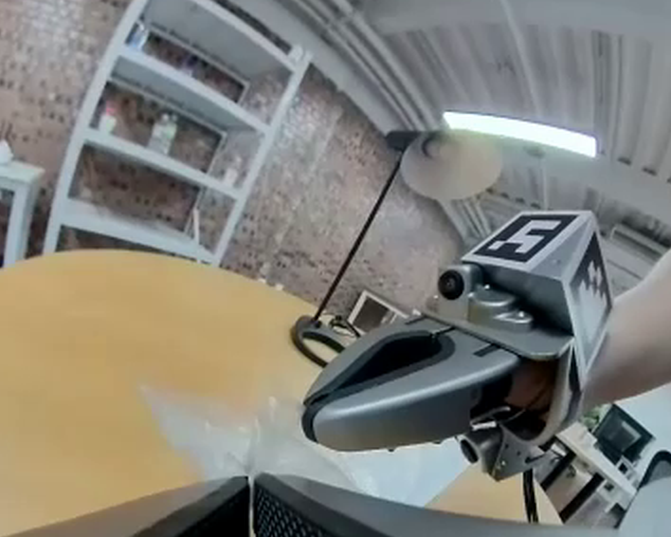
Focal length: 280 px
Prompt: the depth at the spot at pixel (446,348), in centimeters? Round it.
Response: I'd say 15 cm.

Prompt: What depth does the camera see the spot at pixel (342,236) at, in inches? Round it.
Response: Roughly 131 in.

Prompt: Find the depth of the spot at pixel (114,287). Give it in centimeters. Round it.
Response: 34 cm, roughly.

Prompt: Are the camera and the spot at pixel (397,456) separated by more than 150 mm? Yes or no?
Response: Yes.

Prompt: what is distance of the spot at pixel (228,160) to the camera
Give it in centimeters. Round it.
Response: Maybe 207 cm.

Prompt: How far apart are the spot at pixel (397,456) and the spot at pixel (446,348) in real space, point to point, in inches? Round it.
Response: 9 in

